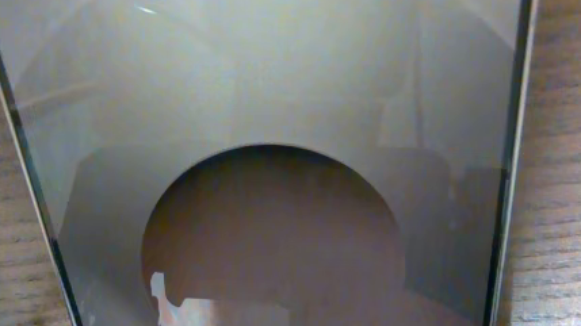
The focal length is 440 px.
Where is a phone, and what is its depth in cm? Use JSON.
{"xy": [264, 118], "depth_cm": 7.2}
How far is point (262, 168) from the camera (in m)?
0.07
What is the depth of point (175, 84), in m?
0.07
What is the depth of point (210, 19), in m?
0.07
